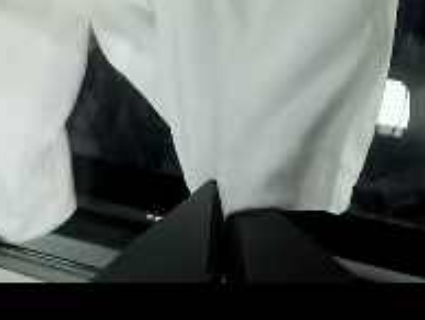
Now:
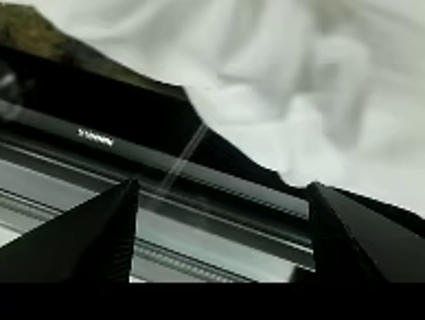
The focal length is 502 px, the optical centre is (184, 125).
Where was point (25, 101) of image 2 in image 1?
[99, 196]
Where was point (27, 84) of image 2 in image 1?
[100, 183]
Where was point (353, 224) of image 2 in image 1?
on the gripper
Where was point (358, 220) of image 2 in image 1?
on the gripper
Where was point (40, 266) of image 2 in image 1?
on the gripper
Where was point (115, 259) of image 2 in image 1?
on the gripper
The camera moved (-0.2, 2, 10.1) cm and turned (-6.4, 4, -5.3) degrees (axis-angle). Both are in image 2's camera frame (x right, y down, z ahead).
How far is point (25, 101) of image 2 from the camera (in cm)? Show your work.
Same point in image 1: (99, 196)
Lens distortion: small
Without the rotation = (99, 196) rotated by (6.4, -4, 5.3) degrees = (60, 130)
Shift in x = 60 − 25 = 35 px
Pixels from centre = 60 − 184 = -124 px
Depth = (focal length × move right − pixels from centre × move ahead) ÷ shift = (502 × (-0.2) − (-124) × 10.1) ÷ 35 = (-100.4 − (-1252.4)) ÷ 35 = 1152 ÷ 35 = 32.9 cm
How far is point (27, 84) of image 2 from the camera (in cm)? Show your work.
Same point in image 1: (100, 183)
Lens distortion: small
Without the rotation = (100, 183) rotated by (6.4, -4, 5.3) degrees = (62, 117)
Shift in x = 62 − 27 = 35 px
Pixels from centre = 62 − 184 = -122 px
Depth = (focal length × move right − pixels from centre × move ahead) ÷ shift = (502 × (-0.2) − (-122) × 10.1) ÷ 35 = (-100.4 − (-1232.2)) ÷ 35 = 1131.8 ÷ 35 = 32.3 cm
